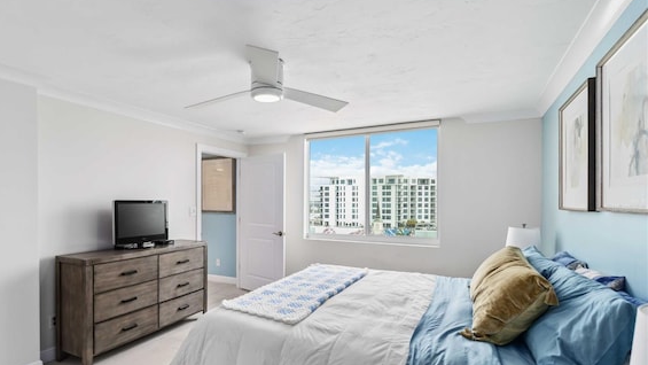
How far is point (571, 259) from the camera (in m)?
2.31
